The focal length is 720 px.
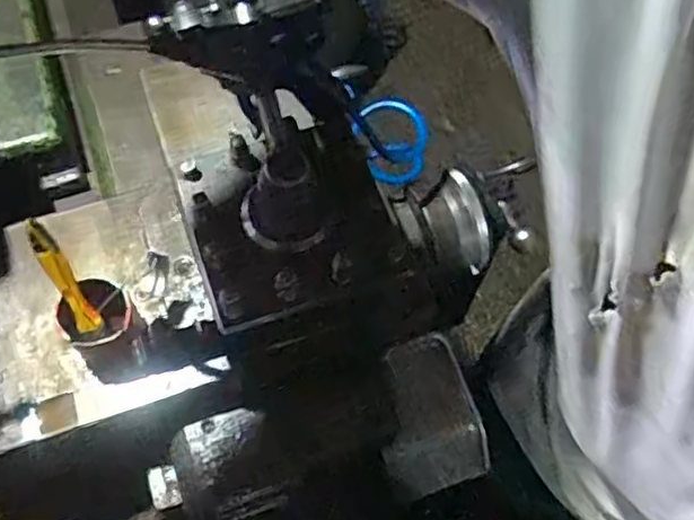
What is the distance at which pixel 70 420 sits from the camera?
23.58 inches

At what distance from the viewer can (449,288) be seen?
28.75 inches

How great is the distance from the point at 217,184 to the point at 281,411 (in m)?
0.254

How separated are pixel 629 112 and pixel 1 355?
549mm

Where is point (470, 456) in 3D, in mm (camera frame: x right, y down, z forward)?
(121, 194, 710)

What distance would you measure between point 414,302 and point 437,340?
43 mm

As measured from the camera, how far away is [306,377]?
2.240 ft

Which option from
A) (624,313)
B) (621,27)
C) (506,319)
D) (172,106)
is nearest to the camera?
(621,27)

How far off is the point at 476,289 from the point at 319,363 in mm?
178

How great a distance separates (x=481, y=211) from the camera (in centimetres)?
75.4

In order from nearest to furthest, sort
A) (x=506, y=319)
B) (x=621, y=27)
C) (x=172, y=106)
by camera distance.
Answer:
(x=621, y=27) → (x=172, y=106) → (x=506, y=319)

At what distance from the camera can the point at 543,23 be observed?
11.77 inches

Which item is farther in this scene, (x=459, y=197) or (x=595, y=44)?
(x=459, y=197)

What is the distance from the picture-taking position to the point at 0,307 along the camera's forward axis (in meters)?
0.625

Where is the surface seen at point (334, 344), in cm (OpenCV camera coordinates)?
(-1.2, 8.2, 69.5)

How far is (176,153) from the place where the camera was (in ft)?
2.141

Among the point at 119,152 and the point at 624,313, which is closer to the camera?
the point at 624,313

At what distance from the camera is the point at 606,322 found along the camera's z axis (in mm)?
383

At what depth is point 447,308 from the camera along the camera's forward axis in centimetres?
72.3

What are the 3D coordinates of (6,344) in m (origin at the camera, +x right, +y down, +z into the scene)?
(-0.301, 0.075, 0.620)

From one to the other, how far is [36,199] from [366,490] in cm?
46.6

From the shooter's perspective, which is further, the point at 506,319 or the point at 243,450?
the point at 506,319

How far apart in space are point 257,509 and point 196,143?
1.113ft
